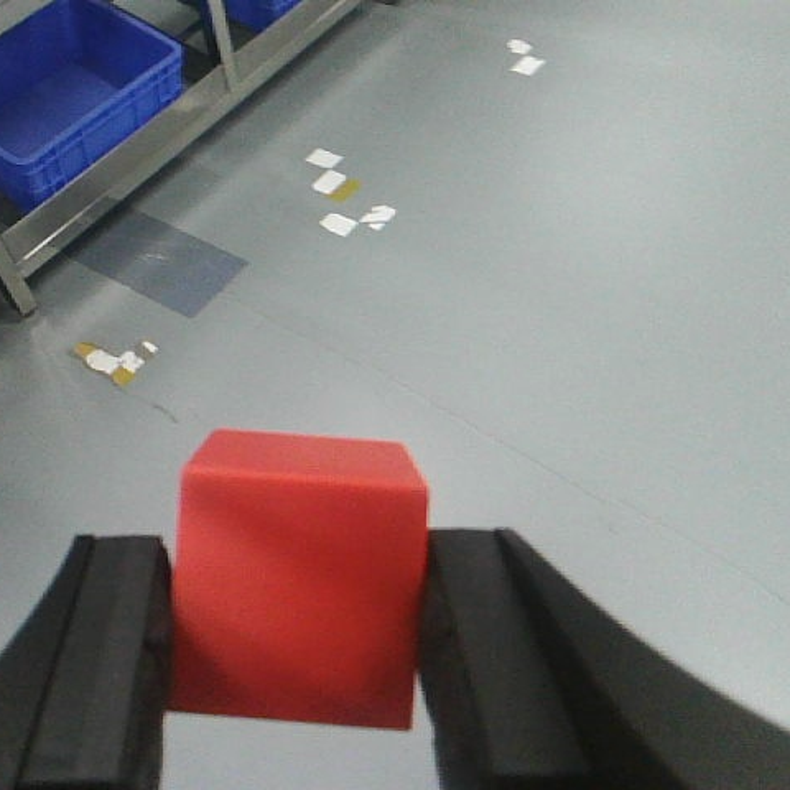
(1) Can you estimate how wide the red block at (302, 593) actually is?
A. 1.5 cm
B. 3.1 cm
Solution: B
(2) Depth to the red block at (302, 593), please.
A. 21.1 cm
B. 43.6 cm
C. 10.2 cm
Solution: C
